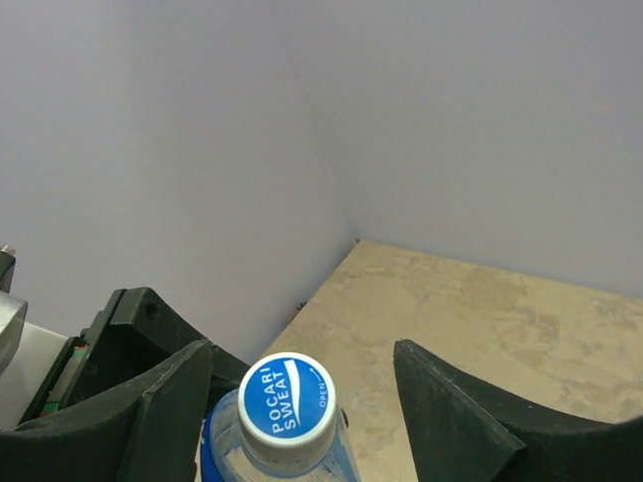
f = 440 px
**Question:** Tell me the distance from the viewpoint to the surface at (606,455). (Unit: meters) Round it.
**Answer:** 0.05 m

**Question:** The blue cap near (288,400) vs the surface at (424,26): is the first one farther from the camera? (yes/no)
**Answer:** no

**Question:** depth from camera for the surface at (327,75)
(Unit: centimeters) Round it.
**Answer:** 77 cm

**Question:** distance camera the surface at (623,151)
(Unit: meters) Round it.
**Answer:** 0.56 m

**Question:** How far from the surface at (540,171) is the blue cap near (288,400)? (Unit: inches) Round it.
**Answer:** 25 in

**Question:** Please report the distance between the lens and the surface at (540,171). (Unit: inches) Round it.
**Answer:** 25 in

